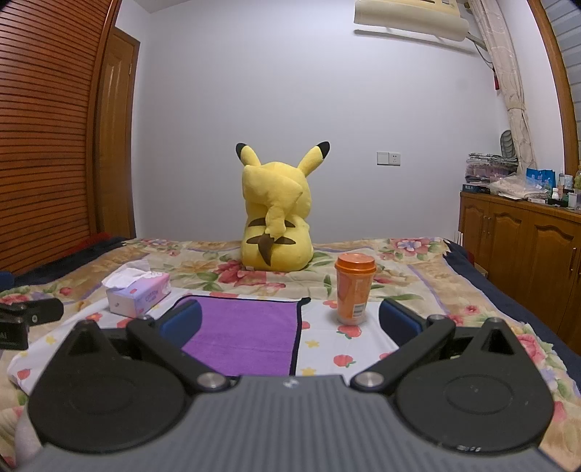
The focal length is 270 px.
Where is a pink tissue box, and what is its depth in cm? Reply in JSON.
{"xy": [131, 300], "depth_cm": 47.5}
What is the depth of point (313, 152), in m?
0.915
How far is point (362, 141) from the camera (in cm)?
167.4
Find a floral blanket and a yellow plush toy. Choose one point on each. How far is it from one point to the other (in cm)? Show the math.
Floral blanket: pixel (414, 274), depth ≈ 79.8 cm
Yellow plush toy: pixel (275, 189), depth ≈ 77.9 cm
Gap in the image plane ≈ 51.3 cm
Depth gap = 79.8 - 77.9 = 1.9 cm
Distance = √(gap in the image plane² + depth gap²) = √(51.3² + 1.9²) = 51.3 cm
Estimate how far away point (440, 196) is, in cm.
169.4
